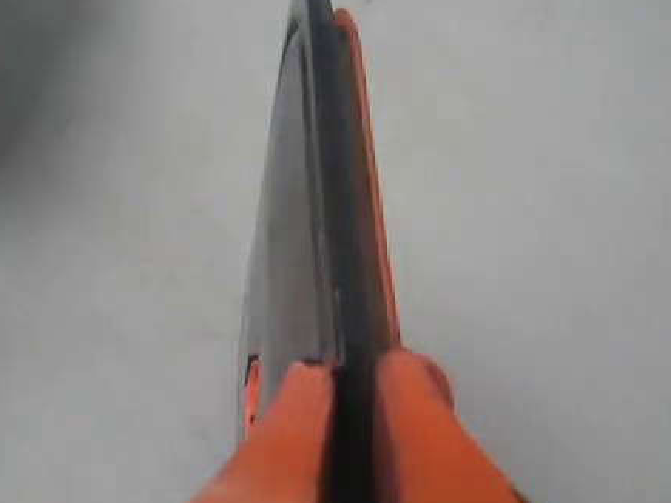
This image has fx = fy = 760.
Along the camera's viewing axis, pixel (11,144) is thirteen inches out.
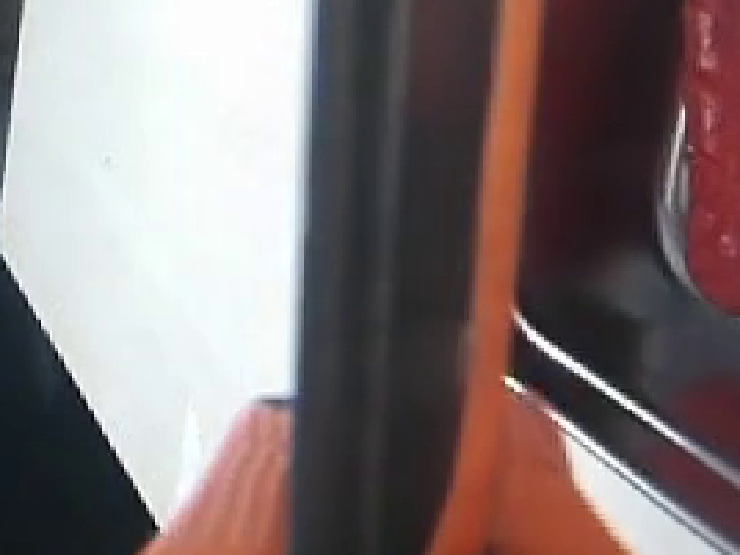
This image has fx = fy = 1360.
Along the camera's viewing axis, pixel (142,443) is twenty-six inches out.
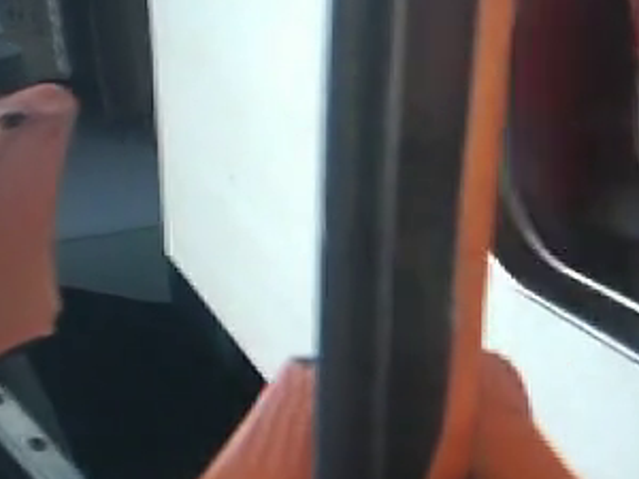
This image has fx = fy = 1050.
Along the camera's viewing axis, the dark lid at pixel (397,5) is three inches out.
